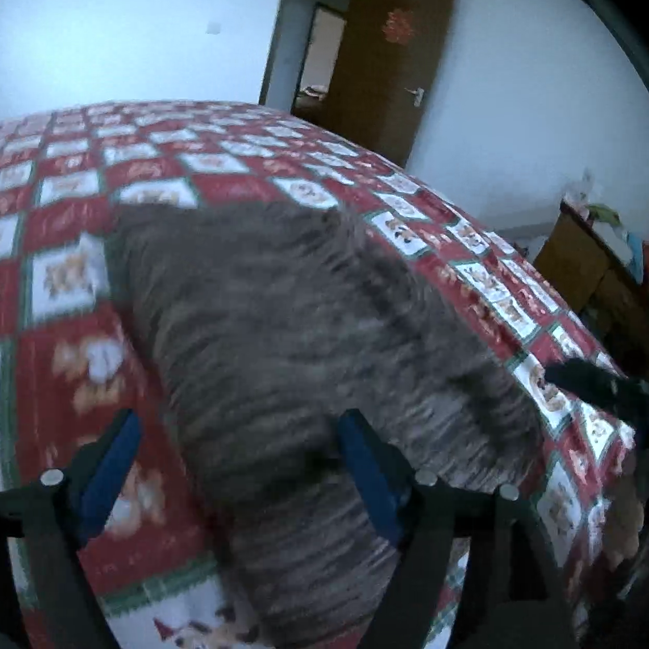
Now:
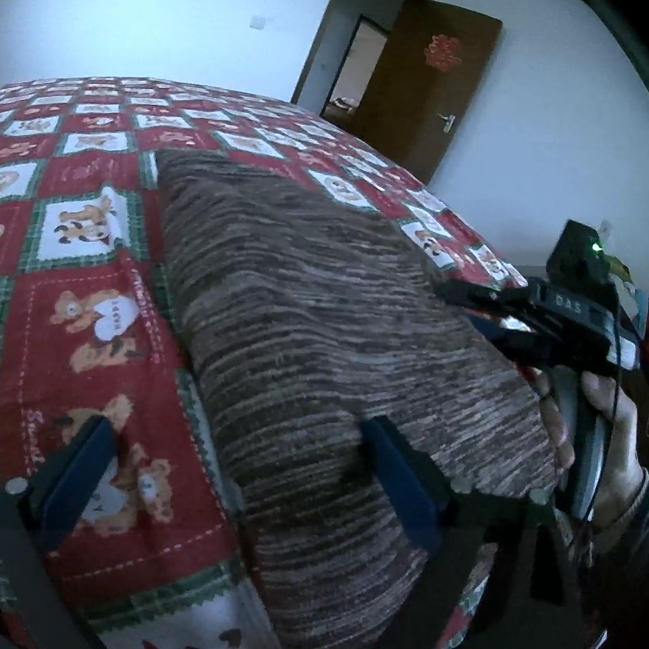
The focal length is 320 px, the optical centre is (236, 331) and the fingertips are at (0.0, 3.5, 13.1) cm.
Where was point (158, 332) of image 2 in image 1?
[141, 368]
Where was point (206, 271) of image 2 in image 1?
[167, 313]
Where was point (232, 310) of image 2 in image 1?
[191, 342]
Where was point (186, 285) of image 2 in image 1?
[153, 327]
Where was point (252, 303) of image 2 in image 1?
[207, 333]
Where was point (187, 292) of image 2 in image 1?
[154, 332]
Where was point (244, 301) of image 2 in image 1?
[200, 333]
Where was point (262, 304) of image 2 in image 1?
[217, 332]
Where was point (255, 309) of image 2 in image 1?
[211, 337]
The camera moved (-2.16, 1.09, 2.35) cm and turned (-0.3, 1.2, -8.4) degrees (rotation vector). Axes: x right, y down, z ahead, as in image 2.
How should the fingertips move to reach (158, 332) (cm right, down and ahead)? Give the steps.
Same point in image 1: (141, 368)
Lens distortion: too large to triangulate
Estimated depth: about 14.6 cm
Right of the camera = (x - centre x) * depth / focal length = (158 - 236) * 14.6 / 320 = -3.6 cm
Down from the camera = (y - centre y) * depth / focal length = (332 - 331) * 14.6 / 320 = 0.0 cm
Offset = (right, down, depth) - fingertips = (-3.6, 0.0, 14.6) - (0.0, 3.5, 13.1) = (-3.6, -3.5, 1.5) cm
Between the fingers? no
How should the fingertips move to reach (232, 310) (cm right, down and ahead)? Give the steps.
Same point in image 1: (191, 342)
Lens distortion: small
Without the rotation = (191, 342) rotated by (0.3, -1.2, 8.4) degrees = (183, 333)
Shift in x = 183 - 232 = -49 px
Pixels from centre = 183 - 236 = -53 px
Depth = (focal length * move right - pixels from centre * move ahead) / shift = (320 * (-2.16) - (-53) * 2.35) / (-49) = (-691.2 - (-124.55)) / (-49) = -566.65 / (-49) = 11.6 cm
Right of the camera = (x - centre x) * depth / focal length = (232 - 236) * 11.6 / 320 = -0.1 cm
Down from the camera = (y - centre y) * depth / focal length = (310 - 331) * 11.6 / 320 = -0.8 cm
Offset = (right, down, depth) - fingertips = (-0.1, -0.8, 11.6) - (0.0, 3.5, 13.1) = (-0.1, -4.3, -1.5) cm
Between the fingers? no
